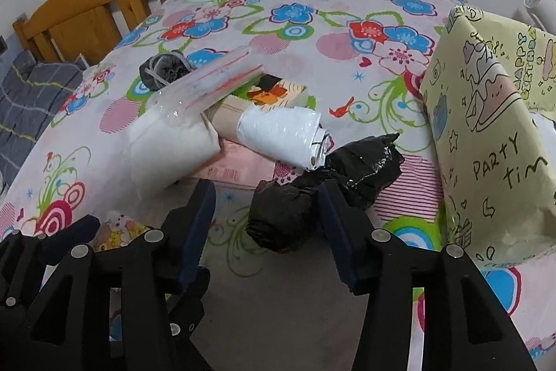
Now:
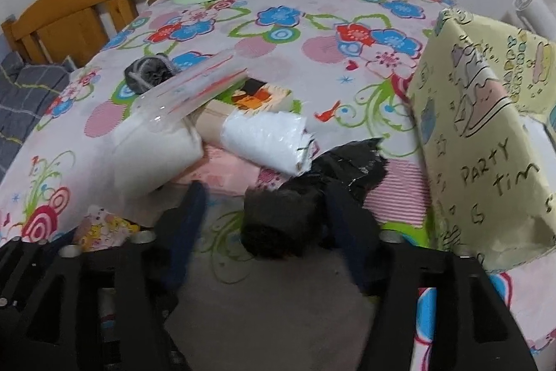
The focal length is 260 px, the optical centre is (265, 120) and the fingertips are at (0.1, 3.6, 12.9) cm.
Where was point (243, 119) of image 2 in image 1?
[259, 114]
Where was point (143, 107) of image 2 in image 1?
[159, 103]
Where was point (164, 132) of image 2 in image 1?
[181, 127]
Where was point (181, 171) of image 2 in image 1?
[198, 166]
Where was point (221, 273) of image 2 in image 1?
[236, 267]
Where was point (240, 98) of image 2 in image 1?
[256, 94]
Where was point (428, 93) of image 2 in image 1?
[440, 89]
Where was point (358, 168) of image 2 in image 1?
[368, 166]
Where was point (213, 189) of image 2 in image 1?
[229, 183]
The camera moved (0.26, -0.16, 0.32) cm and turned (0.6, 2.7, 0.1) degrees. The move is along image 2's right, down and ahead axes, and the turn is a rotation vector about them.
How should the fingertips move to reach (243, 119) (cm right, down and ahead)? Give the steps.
In image 1: (259, 114)
Lens distortion: small
Without the rotation = (259, 114) rotated by (-0.6, -2.7, -0.1) degrees = (247, 117)
Shift in x = 247 - 243 = 4 px, too small to triangulate
Estimated depth ≈ 17.1 cm
Right of the camera = (x - centre x) · depth / focal length = (243 - 265) · 17.1 / 260 = -1.4 cm
Down from the camera = (y - centre y) · depth / focal length = (119 - 120) · 17.1 / 260 = -0.1 cm
From the fingertips = (right, down, depth) - fingertips = (-1.4, -0.1, 17.1) - (0.1, 3.6, 12.9) = (-1.5, -3.7, 4.2) cm
Between the fingers? no
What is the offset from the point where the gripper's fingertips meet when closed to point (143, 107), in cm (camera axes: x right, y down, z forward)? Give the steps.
In image 1: (159, 103)
Lens distortion: small
Without the rotation = (159, 103) rotated by (-0.6, -2.7, -0.1) degrees = (144, 106)
Shift in x = 144 - 143 = 1 px, too small to triangulate
Estimated depth ≈ 18.1 cm
Right of the camera ≈ -9.3 cm
Down from the camera ≈ -0.9 cm
From the fingertips = (right, down, depth) - fingertips = (-9.3, -0.9, 18.1) - (0.1, 3.6, 12.9) = (-9.4, -4.5, 5.2) cm
Between the fingers? no
